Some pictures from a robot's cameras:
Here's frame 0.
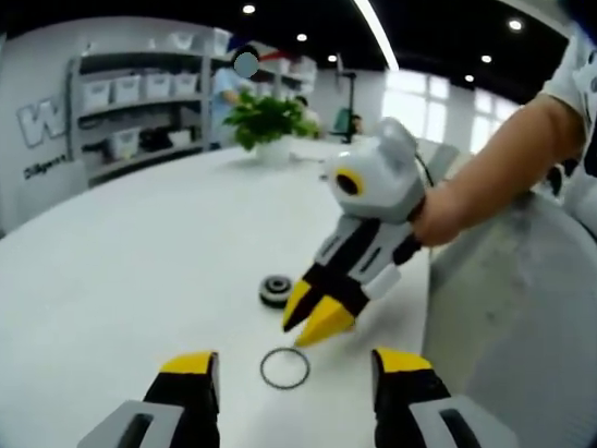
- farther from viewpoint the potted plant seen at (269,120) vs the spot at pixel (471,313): potted plant seen at (269,120)
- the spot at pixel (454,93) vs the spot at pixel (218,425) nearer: spot at pixel (218,425)
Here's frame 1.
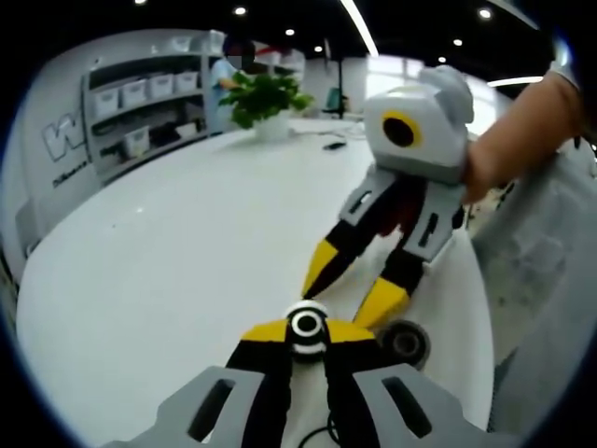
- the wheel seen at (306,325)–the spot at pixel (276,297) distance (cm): 5.2
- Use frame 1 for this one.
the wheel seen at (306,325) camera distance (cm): 11.8
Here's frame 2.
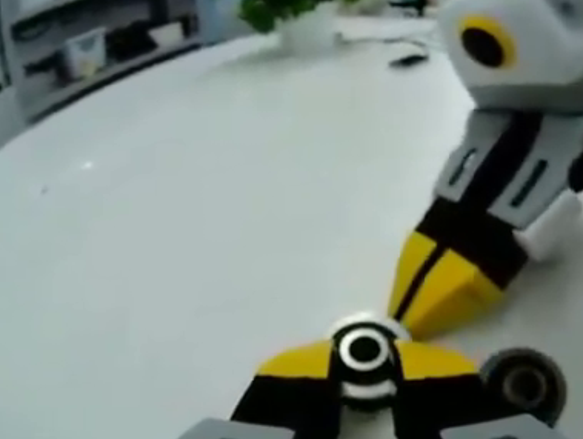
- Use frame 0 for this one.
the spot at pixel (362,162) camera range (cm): 16.6
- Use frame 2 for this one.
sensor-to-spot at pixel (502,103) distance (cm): 13.4
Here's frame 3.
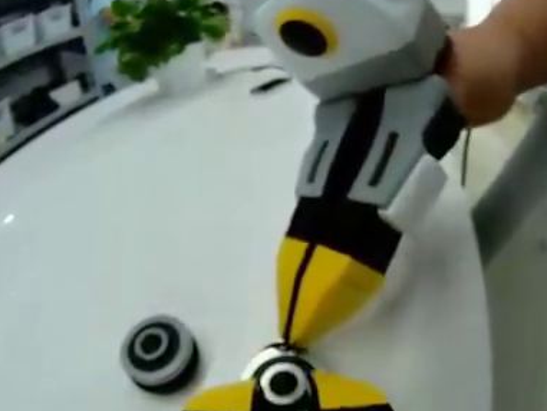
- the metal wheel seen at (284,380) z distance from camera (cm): 11.7
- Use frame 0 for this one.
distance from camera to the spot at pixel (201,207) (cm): 50.3
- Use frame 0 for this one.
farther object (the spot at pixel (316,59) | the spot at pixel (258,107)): spot at pixel (316,59)
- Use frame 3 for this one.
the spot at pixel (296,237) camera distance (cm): 14.3
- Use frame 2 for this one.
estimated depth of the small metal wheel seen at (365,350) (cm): 12.6
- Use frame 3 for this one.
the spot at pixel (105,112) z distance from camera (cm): 82.1
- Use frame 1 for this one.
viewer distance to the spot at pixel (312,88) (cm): 416.0
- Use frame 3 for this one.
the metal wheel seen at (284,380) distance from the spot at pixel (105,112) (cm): 95.5
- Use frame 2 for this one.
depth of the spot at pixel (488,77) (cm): 12.2
